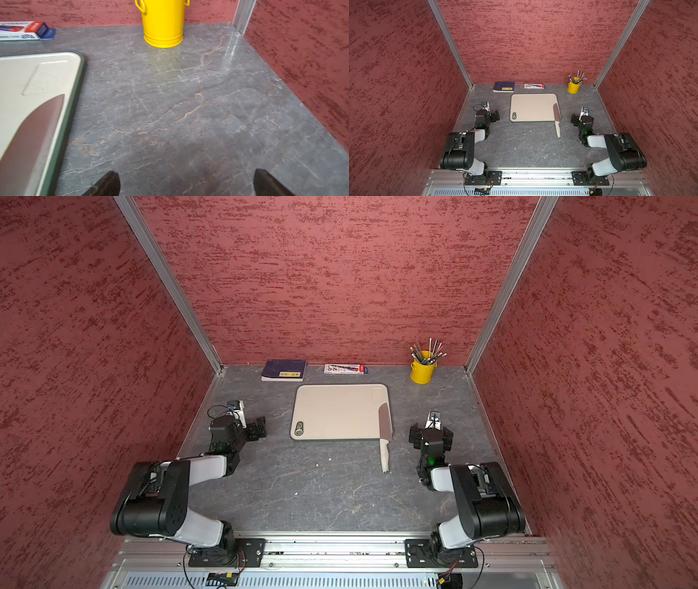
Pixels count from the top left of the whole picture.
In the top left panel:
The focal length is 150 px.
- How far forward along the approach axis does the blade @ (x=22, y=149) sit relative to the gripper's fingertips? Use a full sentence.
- The remaining forward travel before the fingers are even with the blade @ (x=22, y=149) is 6.2 cm.
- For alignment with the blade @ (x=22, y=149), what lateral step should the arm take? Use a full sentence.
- The left/right gap between the gripper fingers and the blade @ (x=22, y=149) measures 19.0 cm left.
